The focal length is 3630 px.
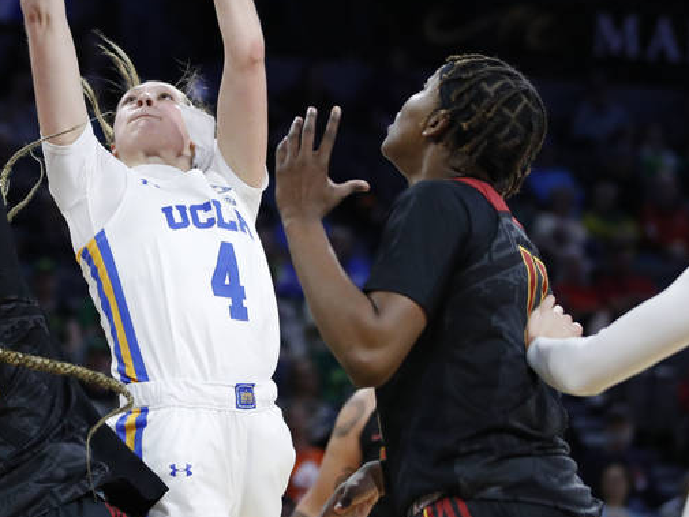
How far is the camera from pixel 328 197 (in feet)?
24.3

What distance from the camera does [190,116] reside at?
10690 millimetres

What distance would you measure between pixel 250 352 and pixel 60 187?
26.5 inches

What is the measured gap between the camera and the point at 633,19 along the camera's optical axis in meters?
36.1

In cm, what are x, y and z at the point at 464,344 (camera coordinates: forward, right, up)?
(759, 25, -18)

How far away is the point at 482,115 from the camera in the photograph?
26.0 feet

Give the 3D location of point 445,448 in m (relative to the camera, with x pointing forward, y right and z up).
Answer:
(7.53, 0.21, -0.39)

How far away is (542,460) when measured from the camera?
765 cm

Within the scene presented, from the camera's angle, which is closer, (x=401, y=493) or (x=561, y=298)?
(x=401, y=493)

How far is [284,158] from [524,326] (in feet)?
2.24

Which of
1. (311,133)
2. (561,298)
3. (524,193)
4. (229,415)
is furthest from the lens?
(524,193)

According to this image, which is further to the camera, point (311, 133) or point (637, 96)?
point (637, 96)

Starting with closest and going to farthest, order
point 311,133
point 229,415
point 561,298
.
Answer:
point 311,133
point 229,415
point 561,298

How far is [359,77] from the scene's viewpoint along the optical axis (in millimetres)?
36340

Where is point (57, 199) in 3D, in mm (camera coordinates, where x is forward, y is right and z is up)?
(9817, -775, 159)

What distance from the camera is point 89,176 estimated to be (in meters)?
9.68

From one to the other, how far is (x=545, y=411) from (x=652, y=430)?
2084 centimetres

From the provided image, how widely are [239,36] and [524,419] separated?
2815 millimetres

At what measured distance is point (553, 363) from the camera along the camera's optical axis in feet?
24.7

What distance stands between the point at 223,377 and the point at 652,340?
2354 mm

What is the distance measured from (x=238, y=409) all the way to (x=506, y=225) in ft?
6.18

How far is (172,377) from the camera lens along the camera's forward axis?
947cm

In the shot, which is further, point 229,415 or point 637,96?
point 637,96
